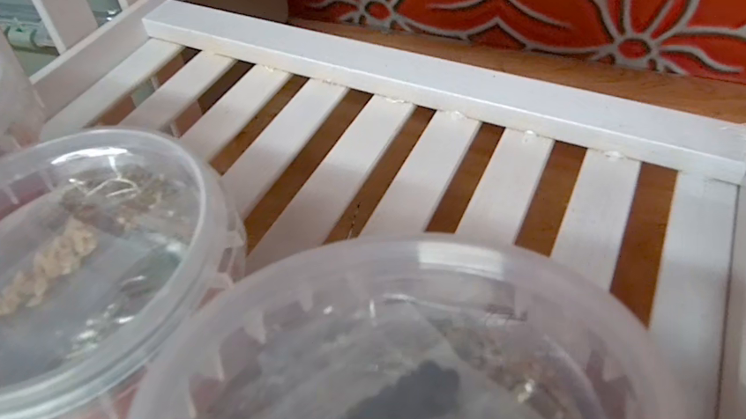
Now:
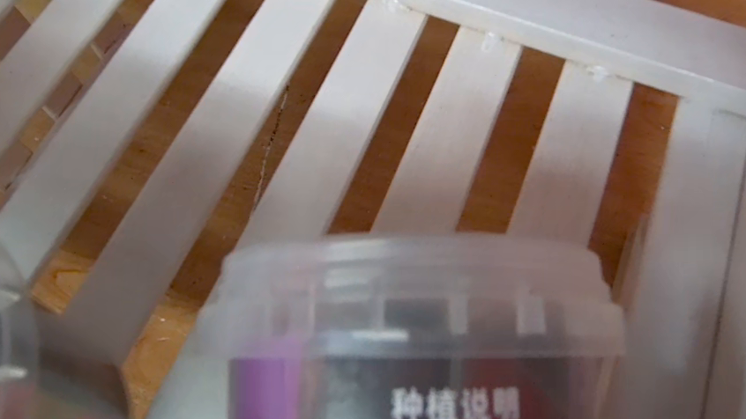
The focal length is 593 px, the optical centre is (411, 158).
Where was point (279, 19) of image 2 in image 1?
[369, 127]
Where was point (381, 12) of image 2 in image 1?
[446, 120]
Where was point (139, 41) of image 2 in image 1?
[267, 139]
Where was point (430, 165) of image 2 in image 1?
[487, 214]
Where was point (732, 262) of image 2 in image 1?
[731, 276]
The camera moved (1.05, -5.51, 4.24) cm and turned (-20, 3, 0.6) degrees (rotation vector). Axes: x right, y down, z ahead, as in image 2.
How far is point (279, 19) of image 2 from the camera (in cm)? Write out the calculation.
Match in image 1: (369, 127)
Lens distortion: small, but non-square pixels can throw off triangulation
Depth by eye: about 18.1 cm
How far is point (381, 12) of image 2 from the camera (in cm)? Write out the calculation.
Match in image 1: (446, 120)
Lens distortion: small, but non-square pixels can throw off triangulation
Depth by eye: about 18.0 cm
